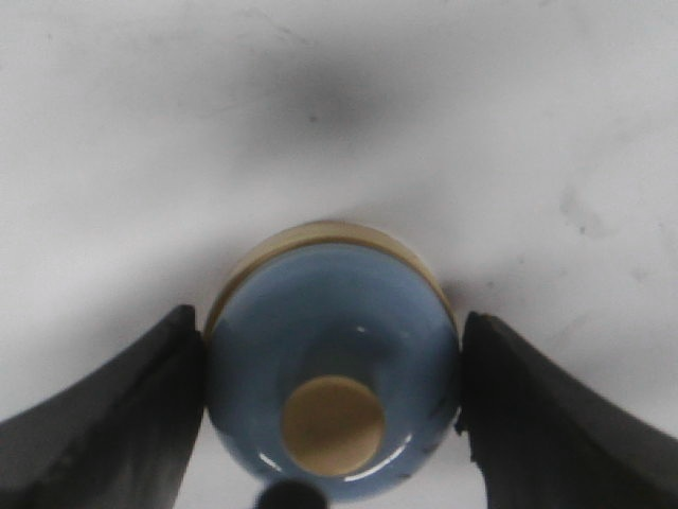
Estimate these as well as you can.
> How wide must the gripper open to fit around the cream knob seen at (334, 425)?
About 1.8 cm.
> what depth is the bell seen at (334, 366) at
About 9.8 cm.
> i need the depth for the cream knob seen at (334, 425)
About 9.3 cm.
